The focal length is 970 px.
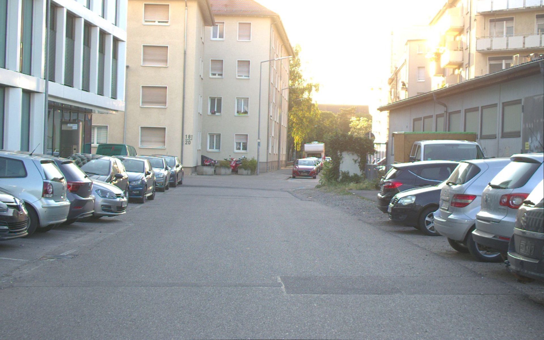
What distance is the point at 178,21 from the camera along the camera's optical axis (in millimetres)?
65645

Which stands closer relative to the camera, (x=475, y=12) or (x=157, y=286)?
(x=157, y=286)

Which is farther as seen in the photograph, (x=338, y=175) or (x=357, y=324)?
(x=338, y=175)

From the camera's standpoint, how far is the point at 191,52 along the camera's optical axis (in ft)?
216

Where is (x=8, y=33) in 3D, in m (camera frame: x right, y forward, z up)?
(-8.50, 31.61, 4.30)

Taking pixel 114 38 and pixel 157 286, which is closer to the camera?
pixel 157 286

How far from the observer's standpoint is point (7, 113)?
1245 inches

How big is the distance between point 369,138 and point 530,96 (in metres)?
21.4

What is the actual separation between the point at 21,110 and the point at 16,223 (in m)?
17.8

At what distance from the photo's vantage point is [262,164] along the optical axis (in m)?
73.7

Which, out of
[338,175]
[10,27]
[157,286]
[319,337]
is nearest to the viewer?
[319,337]

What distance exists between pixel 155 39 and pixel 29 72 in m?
34.1

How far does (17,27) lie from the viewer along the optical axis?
31582 mm

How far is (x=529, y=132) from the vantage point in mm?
26455

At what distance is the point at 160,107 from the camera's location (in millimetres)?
65787

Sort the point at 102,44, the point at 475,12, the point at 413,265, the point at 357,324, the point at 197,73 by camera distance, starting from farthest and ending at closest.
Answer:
the point at 475,12 > the point at 197,73 > the point at 102,44 > the point at 413,265 > the point at 357,324

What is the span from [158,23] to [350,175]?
23607 millimetres

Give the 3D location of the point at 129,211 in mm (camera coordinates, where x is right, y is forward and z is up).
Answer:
(-3232, 22216, -1031)

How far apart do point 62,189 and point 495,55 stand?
192 ft

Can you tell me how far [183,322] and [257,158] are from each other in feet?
205

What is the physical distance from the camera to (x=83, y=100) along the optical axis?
39.7m

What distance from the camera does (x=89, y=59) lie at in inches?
1558

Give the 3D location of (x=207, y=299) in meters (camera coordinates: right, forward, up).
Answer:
(-0.67, 10.32, -1.40)
